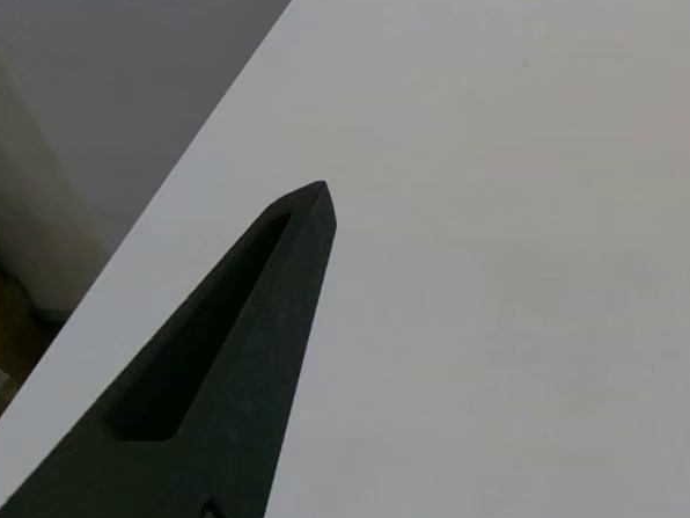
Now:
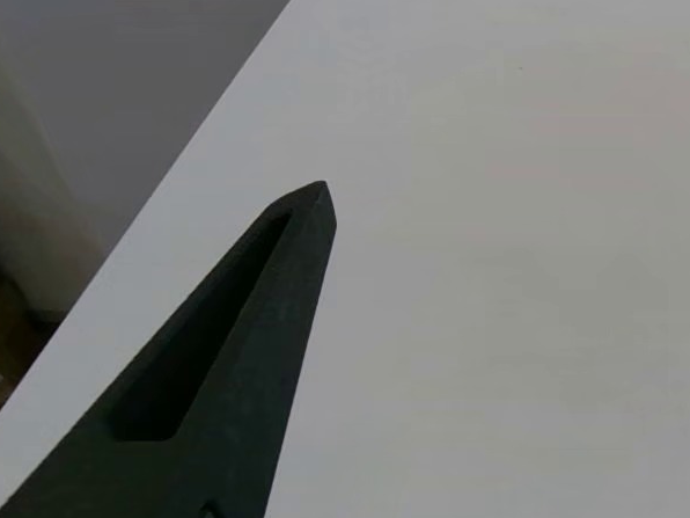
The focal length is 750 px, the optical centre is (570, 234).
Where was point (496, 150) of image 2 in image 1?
[499, 148]
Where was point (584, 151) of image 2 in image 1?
[587, 149]
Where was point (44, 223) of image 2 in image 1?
[49, 222]
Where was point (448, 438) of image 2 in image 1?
[451, 439]
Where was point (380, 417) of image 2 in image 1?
[382, 418]
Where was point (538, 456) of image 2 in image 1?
[542, 457]
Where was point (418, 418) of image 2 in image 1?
[421, 419]
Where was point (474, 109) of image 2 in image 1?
[477, 107]
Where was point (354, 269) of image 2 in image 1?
[357, 268]
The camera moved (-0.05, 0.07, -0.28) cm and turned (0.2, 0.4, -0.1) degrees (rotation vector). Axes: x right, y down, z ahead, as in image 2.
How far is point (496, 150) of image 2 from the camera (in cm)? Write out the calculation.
In image 1: (499, 148)
Lens distortion: small
Without the rotation = (499, 148) rotated by (-0.2, -0.4, 0.1) degrees = (494, 150)
Parallax in x = 494 − 496 = -2 px, too small to triangulate
Estimated depth ≈ 46.8 cm
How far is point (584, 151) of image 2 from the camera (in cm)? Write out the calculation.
In image 1: (587, 149)
Lens distortion: small
Without the rotation = (587, 149) rotated by (-0.2, -0.4, 0.1) degrees = (582, 152)
Parallax in x = 582 − 584 = -2 px, too small to triangulate
Estimated depth ≈ 47.1 cm
